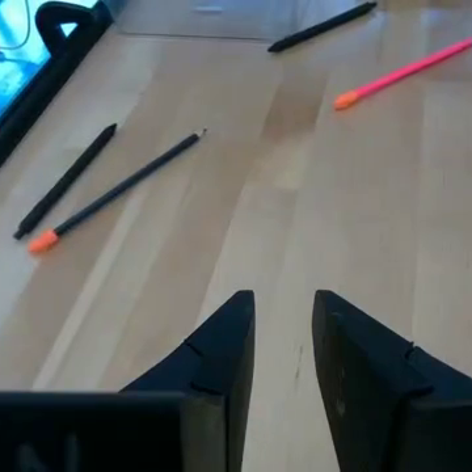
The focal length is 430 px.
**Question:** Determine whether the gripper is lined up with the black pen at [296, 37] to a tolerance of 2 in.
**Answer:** no

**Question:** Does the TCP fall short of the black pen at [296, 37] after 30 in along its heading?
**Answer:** no

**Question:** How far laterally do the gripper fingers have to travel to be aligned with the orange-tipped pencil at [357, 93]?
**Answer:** right 3.7 in

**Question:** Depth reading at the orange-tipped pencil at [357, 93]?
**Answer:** about 15.8 in

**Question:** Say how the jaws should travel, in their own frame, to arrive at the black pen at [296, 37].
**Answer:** right 1.7 in, up 4.2 in, forward 16.5 in

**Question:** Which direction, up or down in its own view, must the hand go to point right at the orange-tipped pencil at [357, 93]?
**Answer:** up

